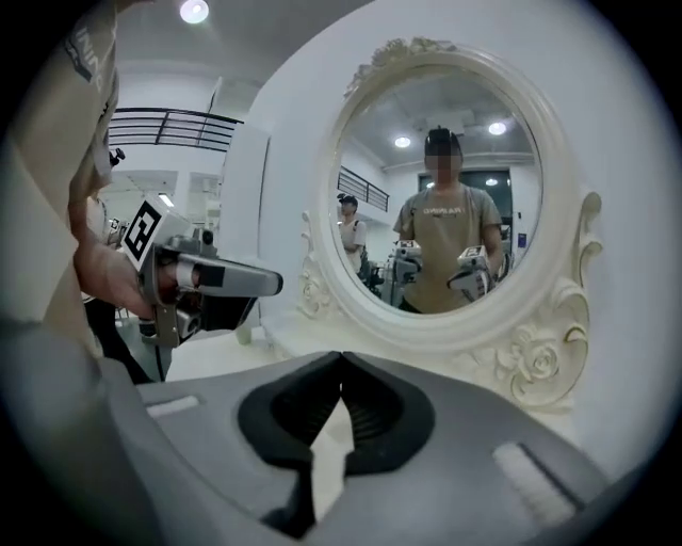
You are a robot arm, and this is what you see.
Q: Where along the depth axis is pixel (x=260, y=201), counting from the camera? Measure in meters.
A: 0.975
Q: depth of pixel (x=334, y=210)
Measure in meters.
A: 0.431
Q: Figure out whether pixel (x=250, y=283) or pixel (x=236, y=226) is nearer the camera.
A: pixel (x=250, y=283)
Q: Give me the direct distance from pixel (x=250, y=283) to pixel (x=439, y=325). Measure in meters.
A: 0.266
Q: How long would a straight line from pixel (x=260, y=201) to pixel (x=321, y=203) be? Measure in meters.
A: 0.793
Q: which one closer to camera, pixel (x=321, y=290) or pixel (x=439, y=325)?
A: pixel (x=439, y=325)
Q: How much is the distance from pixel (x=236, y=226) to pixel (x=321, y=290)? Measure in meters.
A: 0.837
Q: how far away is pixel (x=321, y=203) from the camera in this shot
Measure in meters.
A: 0.426
